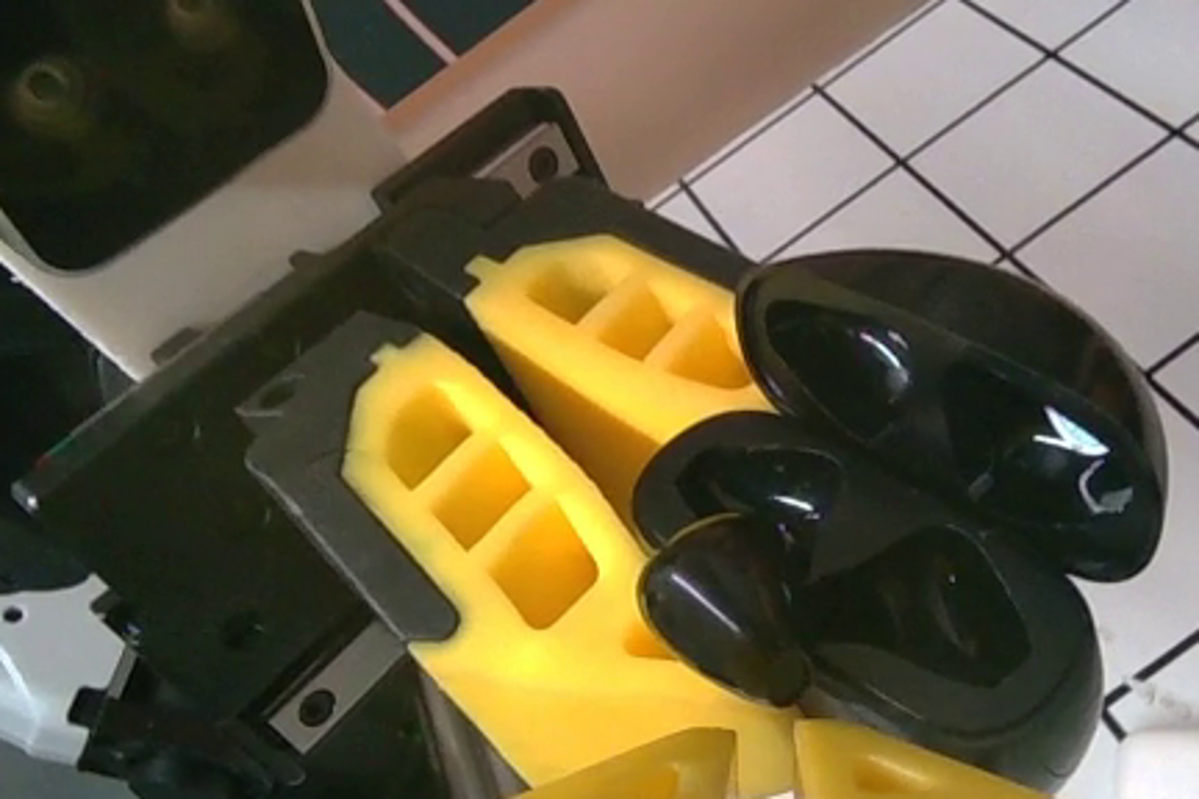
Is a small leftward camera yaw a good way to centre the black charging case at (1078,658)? no
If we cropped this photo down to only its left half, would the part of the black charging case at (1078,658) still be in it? no
